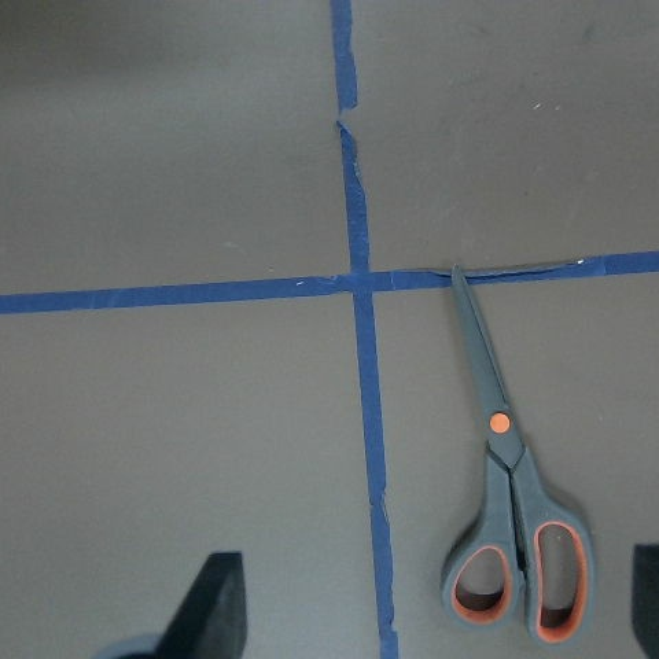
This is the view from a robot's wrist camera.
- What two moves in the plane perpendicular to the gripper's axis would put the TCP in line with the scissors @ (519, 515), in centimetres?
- It's 5.3cm right and 5.1cm down.
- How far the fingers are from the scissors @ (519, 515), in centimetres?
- About 17.3cm straight-line.
